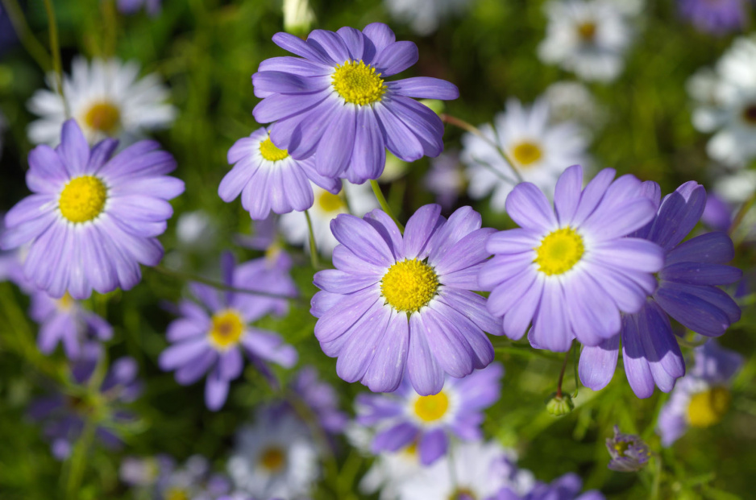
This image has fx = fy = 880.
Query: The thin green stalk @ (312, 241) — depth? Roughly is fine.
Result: The depth of the thin green stalk @ (312, 241) is 0.13 m.
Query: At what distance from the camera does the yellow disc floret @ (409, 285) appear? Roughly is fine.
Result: From the lens, the yellow disc floret @ (409, 285) is about 0.11 m away.
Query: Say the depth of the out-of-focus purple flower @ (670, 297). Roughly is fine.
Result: From the viewpoint of this photo, the out-of-focus purple flower @ (670, 297) is 0.10 m away.
